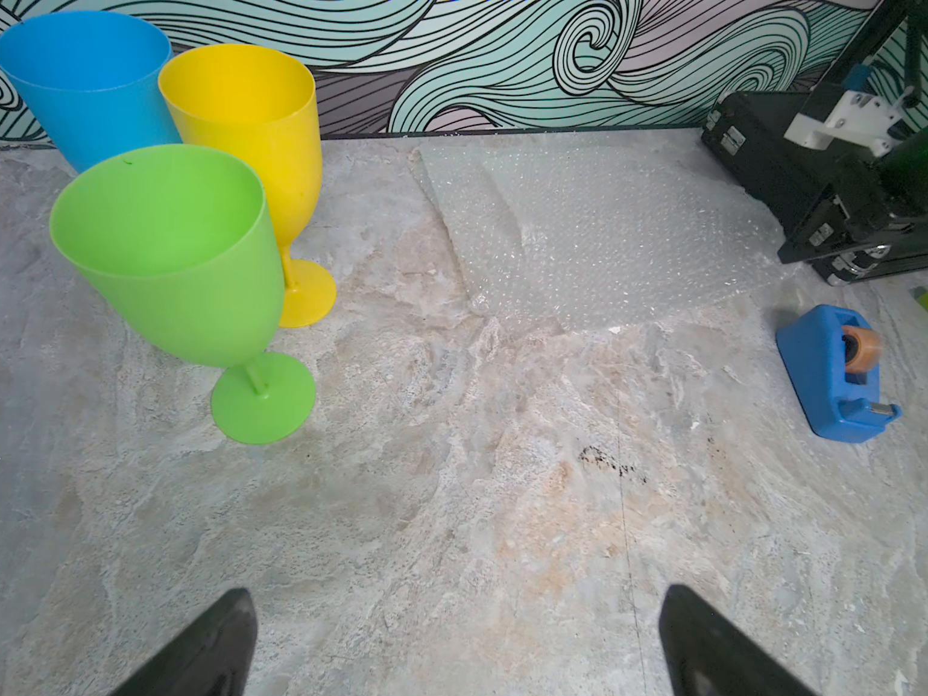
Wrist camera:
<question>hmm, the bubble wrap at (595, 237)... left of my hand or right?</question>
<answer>right</answer>
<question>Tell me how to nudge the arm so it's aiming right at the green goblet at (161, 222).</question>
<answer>left: 154 millimeters, up: 57 millimeters</answer>
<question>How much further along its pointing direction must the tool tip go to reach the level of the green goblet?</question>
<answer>158 millimeters</answer>
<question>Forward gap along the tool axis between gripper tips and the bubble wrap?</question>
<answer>410 millimeters</answer>
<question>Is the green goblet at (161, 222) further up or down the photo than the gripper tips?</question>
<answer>up</answer>
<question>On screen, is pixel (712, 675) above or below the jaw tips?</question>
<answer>below</answer>
